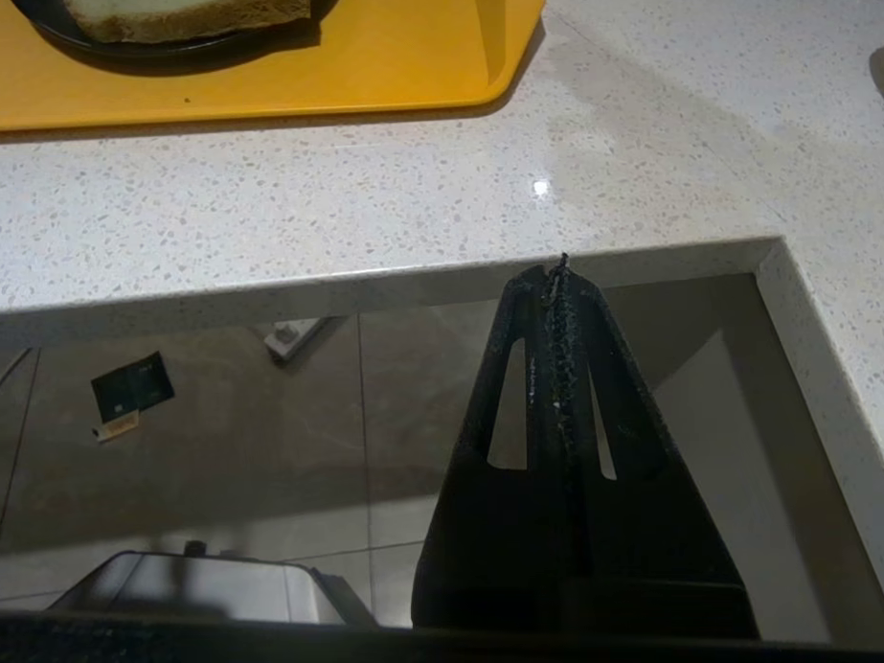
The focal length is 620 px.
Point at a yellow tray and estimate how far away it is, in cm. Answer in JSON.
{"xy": [425, 32], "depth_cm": 38.8}
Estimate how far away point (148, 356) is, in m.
1.113
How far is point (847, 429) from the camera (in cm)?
30.1
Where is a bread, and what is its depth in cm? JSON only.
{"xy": [131, 8], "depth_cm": 33.4}
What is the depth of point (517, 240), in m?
0.316
